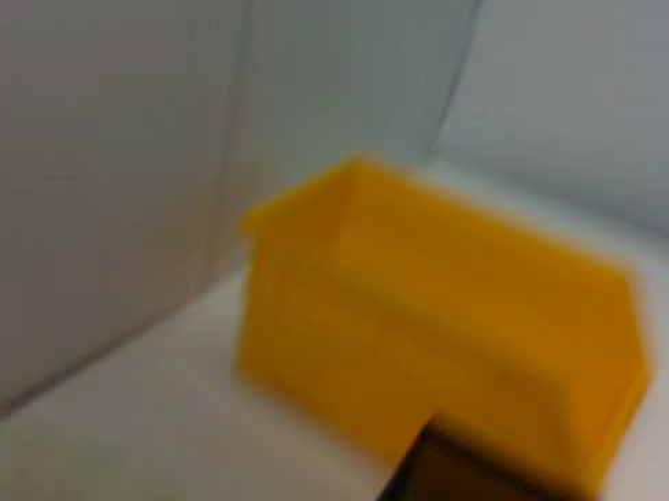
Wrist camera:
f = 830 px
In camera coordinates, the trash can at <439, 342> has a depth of 42.8 centimetres.
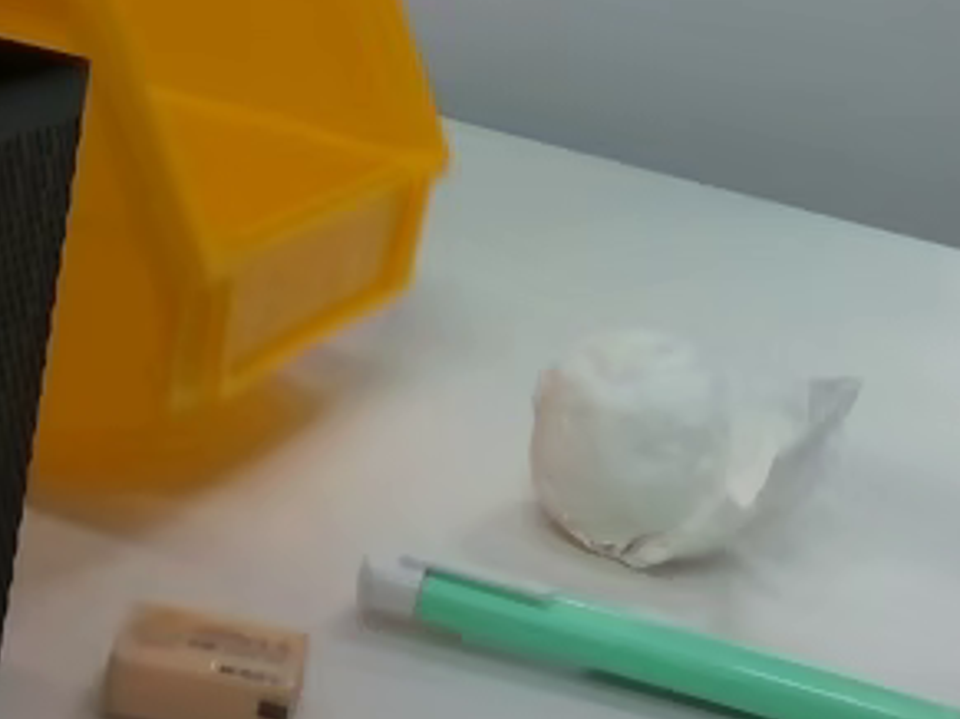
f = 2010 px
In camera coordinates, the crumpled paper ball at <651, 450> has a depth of 41.9 centimetres.
